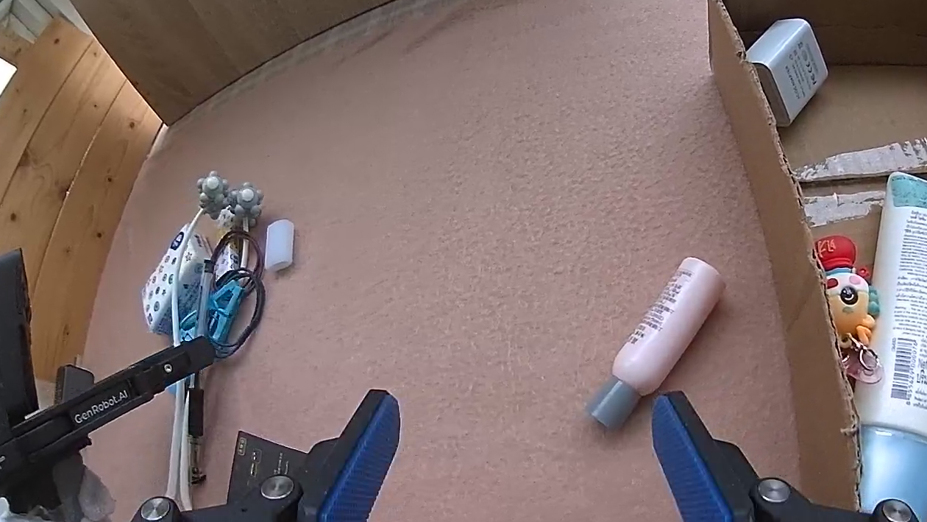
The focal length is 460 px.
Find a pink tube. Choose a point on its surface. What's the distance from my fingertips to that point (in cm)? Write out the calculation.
Where the fingertips would meet: at (527, 404), depth ~ 12.9 cm
Pink tube: at (665, 328), depth ~ 15.8 cm
Ahead = object depth - fingertip depth = 15.8 - 12.9 = 2.9 cm
Right of the fingertips ~ 5.0 cm
Down from the fingertips ~ -1.9 cm
Total distance = sqrt(ahead**2 + right**2 + down**2) = sqrt(2.9**2 + 5.0**2 + (-1.9)**2) = 6.1 cm
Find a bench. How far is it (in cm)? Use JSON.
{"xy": [484, 137], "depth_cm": 24.5}
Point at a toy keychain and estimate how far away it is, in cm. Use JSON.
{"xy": [849, 299], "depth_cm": 12.9}
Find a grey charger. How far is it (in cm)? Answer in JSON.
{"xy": [790, 67], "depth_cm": 16.1}
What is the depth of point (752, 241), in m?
0.179
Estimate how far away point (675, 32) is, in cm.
23.6
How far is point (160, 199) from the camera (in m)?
0.374
